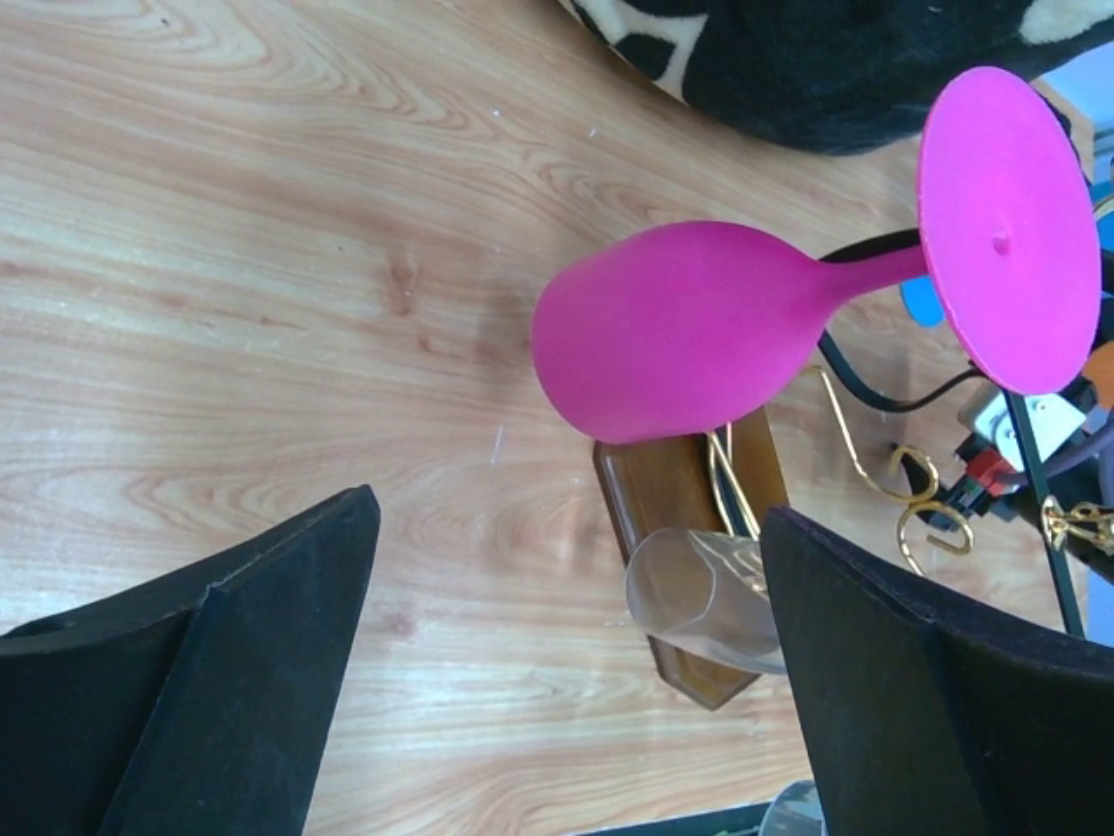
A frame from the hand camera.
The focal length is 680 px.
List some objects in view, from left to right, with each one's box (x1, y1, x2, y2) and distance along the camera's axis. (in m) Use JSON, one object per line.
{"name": "pink wine glass", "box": [531, 68, 1100, 442], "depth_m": 0.214}
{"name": "black and white cushion", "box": [559, 0, 1114, 153], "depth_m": 0.337}
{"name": "wooden glass holder", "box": [594, 409, 789, 711], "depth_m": 0.403}

